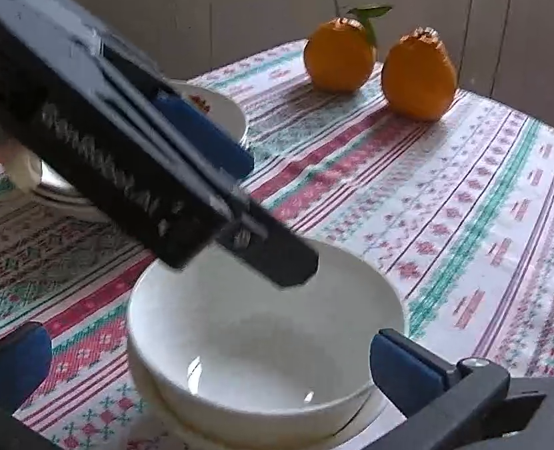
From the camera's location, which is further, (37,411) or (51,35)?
(37,411)

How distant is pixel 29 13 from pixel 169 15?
1489mm

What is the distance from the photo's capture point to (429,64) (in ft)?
1.470

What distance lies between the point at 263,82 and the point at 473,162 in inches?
9.68

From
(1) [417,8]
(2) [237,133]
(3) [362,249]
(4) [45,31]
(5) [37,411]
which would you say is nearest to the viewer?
(4) [45,31]

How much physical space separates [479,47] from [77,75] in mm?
1089

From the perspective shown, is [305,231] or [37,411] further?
[305,231]

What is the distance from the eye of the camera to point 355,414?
15.6cm

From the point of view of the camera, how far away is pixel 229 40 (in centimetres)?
136.8

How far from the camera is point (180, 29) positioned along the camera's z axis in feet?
4.752

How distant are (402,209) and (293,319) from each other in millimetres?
186

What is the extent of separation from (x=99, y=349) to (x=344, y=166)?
0.249 m

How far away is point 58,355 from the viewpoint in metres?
0.239

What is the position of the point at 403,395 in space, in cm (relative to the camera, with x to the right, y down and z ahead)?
(3.0, 3.9, 10.8)

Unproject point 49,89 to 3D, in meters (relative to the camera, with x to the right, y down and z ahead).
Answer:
(-0.048, -0.029, 0.095)

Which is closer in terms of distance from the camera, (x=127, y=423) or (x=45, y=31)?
(x=45, y=31)

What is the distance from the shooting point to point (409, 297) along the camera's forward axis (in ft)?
0.971

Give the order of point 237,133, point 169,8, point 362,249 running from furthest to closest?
point 169,8 → point 237,133 → point 362,249

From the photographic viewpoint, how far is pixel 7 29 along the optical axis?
0.291ft

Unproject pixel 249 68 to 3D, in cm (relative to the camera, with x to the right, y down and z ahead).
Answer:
(-3.0, -18.5, 56.6)

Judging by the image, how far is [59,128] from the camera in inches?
3.90

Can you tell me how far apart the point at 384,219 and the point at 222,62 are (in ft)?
3.935

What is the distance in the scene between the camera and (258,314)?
213 millimetres
